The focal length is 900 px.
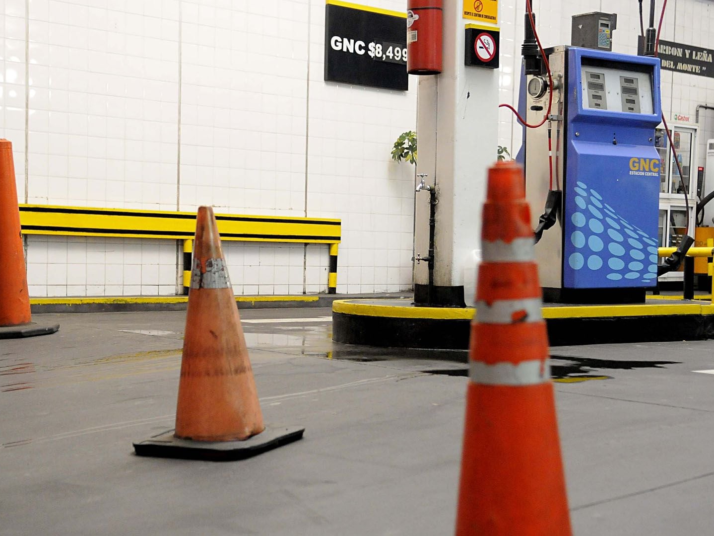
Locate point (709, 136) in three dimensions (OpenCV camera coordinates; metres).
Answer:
(6.18, -2.30, 15.61)

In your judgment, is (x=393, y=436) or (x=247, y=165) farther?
(x=247, y=165)

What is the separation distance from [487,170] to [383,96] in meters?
10.5

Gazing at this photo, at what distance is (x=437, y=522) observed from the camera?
7.54 ft

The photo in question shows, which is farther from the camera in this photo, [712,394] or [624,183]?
[624,183]

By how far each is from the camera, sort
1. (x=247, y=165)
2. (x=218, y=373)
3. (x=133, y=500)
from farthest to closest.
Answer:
(x=247, y=165), (x=218, y=373), (x=133, y=500)

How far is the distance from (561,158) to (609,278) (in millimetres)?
971

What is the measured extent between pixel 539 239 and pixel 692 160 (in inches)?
376

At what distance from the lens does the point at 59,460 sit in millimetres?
3099

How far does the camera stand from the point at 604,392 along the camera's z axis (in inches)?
163

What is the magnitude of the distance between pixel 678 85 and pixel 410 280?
637 centimetres

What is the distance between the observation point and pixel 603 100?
6726mm

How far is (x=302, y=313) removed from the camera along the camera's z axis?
377 inches

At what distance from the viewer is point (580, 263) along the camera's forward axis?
6593 mm

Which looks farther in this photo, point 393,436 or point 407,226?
point 407,226

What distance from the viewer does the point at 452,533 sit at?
221 cm

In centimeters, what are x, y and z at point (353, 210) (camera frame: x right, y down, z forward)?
(-5, -75, 1188)

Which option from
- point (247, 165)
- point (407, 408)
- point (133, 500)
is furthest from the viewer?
point (247, 165)

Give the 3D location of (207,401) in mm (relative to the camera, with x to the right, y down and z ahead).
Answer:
(-514, 457, 3114)

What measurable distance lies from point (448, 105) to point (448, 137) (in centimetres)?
22

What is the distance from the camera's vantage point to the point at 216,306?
3.18 meters

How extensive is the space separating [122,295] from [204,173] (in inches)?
67.7

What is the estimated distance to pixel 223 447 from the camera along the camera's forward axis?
9.96ft
